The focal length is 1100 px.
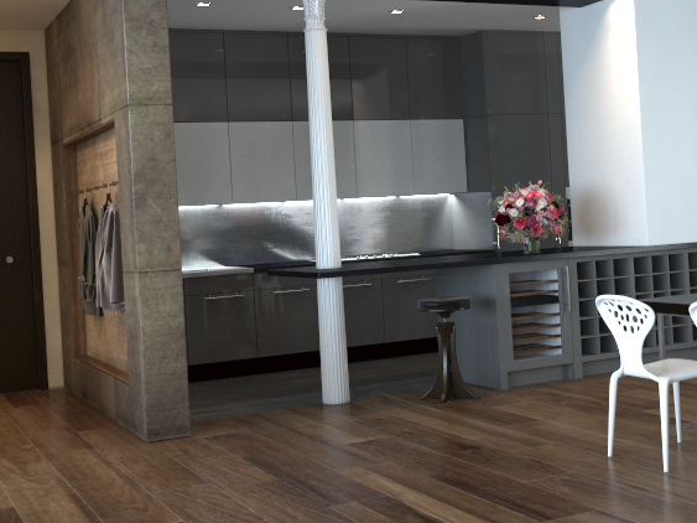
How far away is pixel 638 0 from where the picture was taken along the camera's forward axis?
820cm

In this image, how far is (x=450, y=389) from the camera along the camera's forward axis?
7.51 m

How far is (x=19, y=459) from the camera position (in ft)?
21.4

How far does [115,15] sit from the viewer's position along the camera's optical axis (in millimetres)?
6829

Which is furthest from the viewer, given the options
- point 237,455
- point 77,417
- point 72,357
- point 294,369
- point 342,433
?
point 294,369

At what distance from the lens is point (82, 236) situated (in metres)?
8.44

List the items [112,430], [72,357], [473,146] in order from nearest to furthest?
[112,430] → [72,357] → [473,146]

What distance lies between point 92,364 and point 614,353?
12.7 ft

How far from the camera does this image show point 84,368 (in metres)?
8.51

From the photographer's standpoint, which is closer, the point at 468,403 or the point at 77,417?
the point at 468,403

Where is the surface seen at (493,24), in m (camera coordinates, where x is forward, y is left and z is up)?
(10.00, -1.34, 2.19)

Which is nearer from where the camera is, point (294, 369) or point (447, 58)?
point (294, 369)

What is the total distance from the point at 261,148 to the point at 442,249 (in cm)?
225

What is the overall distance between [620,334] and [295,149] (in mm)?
5137

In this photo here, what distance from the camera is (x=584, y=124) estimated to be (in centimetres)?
887

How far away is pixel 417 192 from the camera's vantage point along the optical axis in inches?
412

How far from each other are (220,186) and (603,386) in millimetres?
3859

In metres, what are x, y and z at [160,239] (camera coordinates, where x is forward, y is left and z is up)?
(6.76, 1.14, 0.13)

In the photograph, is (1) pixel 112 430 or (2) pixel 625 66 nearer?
(1) pixel 112 430

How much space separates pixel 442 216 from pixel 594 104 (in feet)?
8.60

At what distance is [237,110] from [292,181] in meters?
0.80

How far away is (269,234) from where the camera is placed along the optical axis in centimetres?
1027

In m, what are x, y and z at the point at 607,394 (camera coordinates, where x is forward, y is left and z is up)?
(7.30, -1.73, -0.89)
